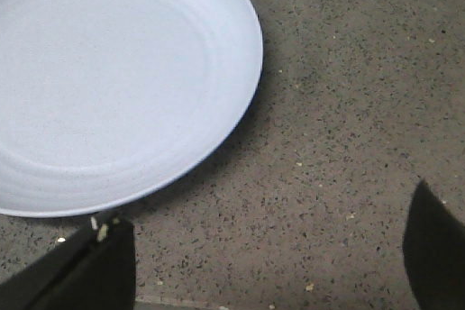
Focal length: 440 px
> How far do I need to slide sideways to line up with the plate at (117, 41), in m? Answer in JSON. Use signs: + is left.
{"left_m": 0.105}
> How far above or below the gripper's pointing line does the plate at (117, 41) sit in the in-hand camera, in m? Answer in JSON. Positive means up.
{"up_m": 0.009}
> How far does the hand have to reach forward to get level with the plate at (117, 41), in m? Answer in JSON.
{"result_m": 0.218}
